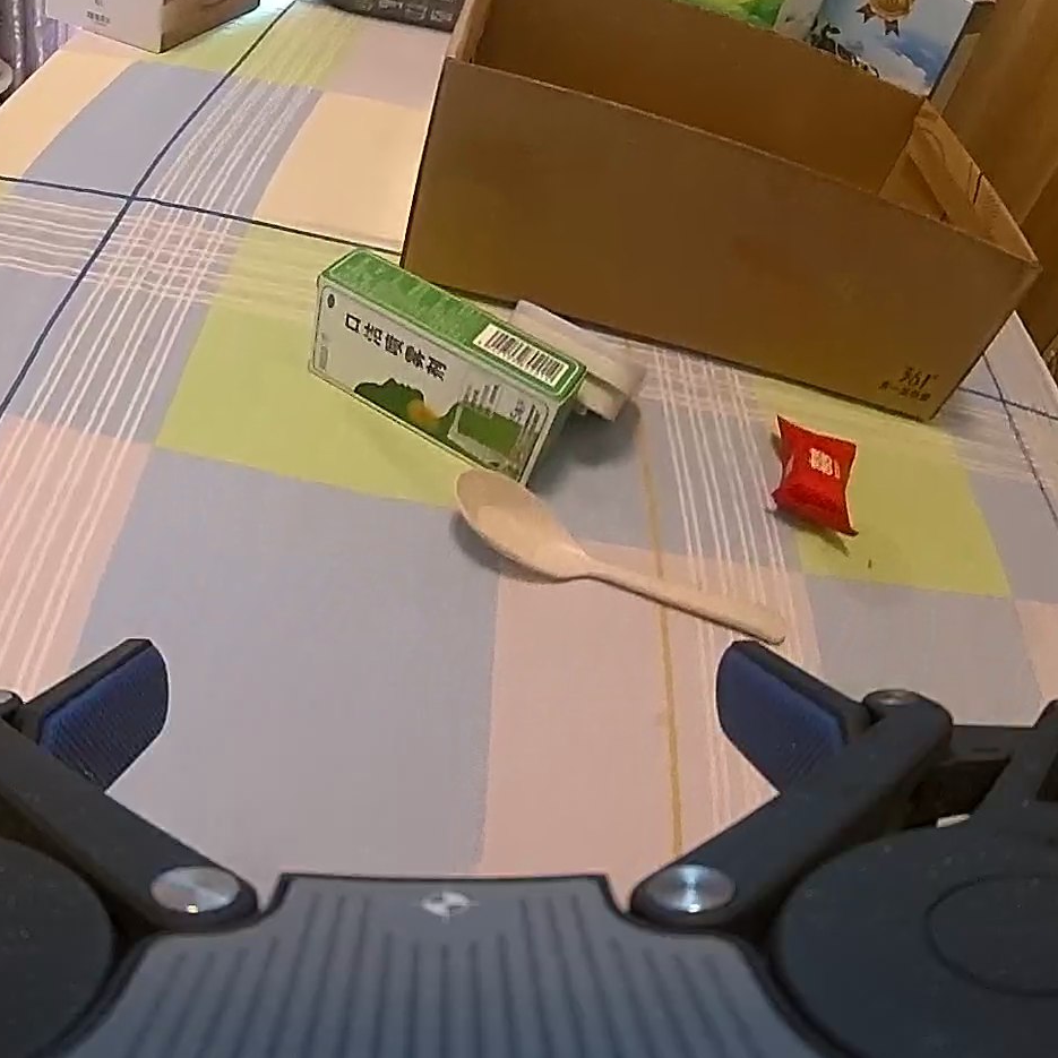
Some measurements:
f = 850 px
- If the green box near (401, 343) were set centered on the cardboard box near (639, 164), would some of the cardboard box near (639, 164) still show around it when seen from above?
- Yes.
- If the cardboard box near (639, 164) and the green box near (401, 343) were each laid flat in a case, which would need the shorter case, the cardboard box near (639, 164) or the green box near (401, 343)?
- The green box.
